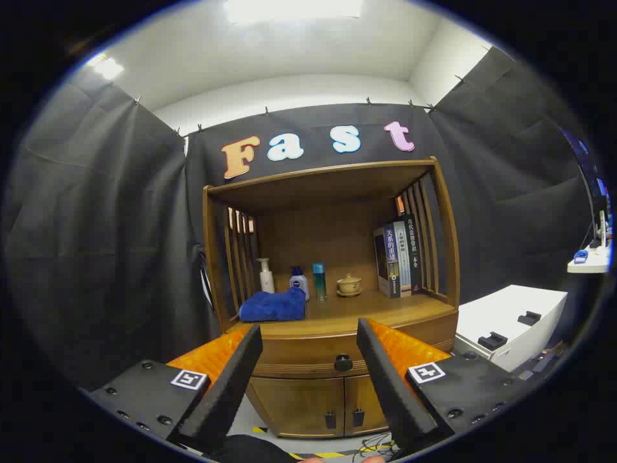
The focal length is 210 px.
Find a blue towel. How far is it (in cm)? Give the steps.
Position in the image: (267, 306)
Opposite edges: (241, 305), (304, 303)
Size in pixels = sqrt((304 - 241)**2 + (305 - 303)**2) = 63 px
Actual size ~ 16.6 cm
Depth = focal length * actual size / size in pixels = 210 * 16.6 / 63 = 55.3 cm
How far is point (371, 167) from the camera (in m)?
0.446
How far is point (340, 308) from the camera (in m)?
0.589
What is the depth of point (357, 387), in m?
0.361
